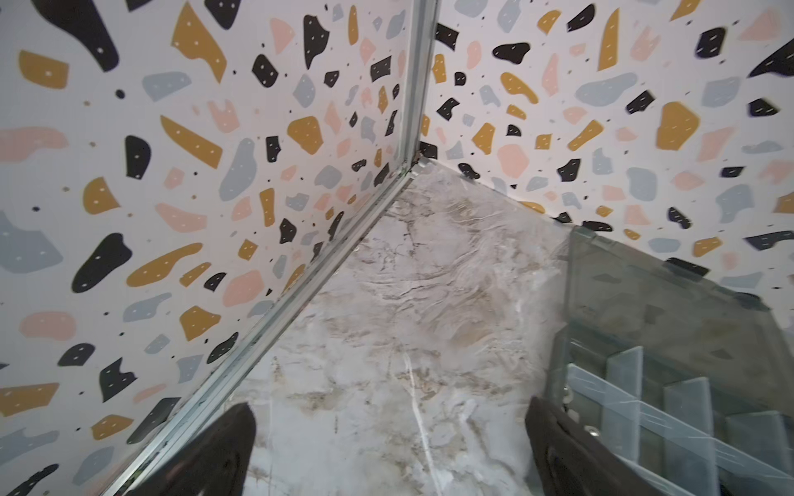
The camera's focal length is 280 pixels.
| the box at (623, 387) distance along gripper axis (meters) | 0.170 |
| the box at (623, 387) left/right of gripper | right |
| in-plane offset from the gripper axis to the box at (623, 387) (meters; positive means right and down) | 0.281, 0.187 |
